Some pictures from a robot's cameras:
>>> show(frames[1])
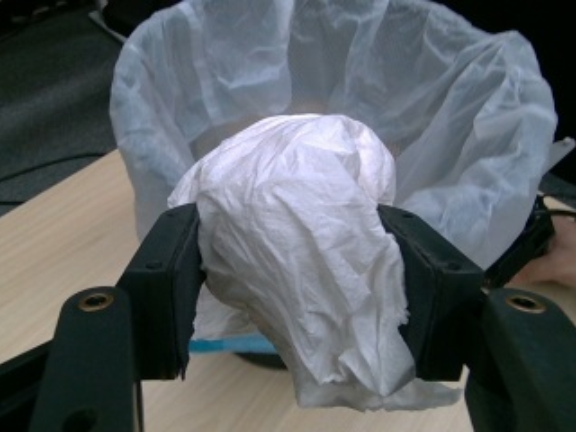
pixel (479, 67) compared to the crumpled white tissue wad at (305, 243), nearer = The crumpled white tissue wad at (305, 243)
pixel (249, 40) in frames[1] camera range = 30.1 cm
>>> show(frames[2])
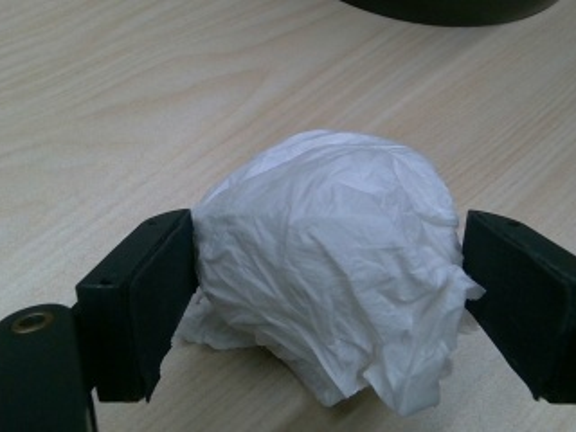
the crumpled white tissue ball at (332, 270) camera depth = 7.3 cm
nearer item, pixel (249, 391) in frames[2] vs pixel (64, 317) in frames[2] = Pixel (64, 317) in frames[2]
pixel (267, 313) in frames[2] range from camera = 8.0 cm
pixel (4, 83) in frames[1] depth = 158.1 cm
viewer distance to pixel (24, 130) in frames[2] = 14.1 cm
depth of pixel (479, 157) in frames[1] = 22.8 cm
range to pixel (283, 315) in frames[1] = 8.9 cm
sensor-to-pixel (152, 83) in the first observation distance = 24.0 cm
